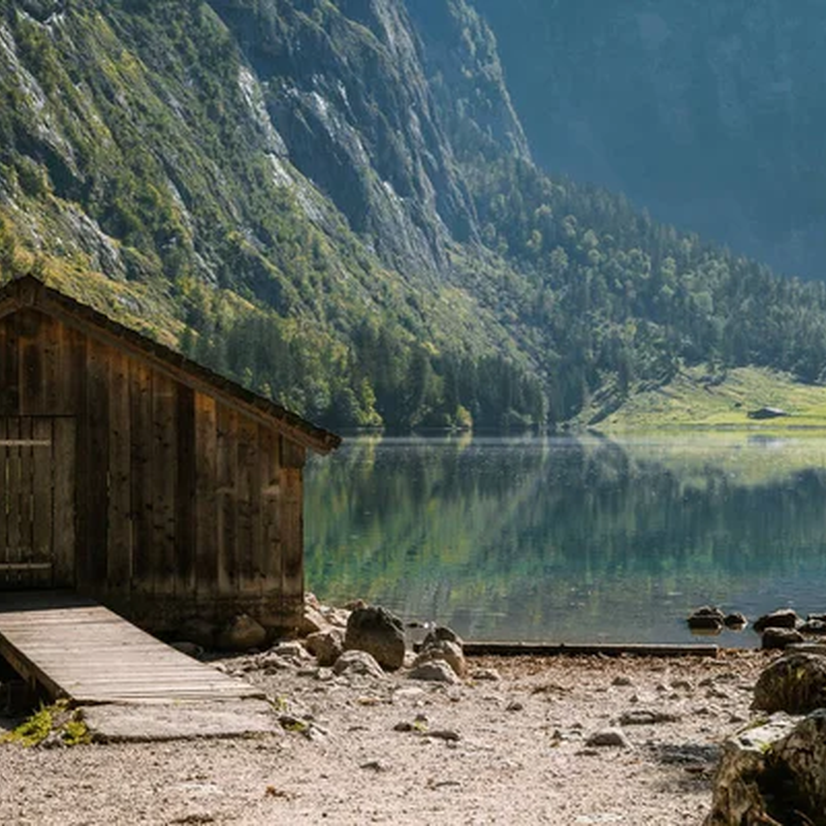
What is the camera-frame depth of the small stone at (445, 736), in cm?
1428.9
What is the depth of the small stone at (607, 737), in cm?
1409.0
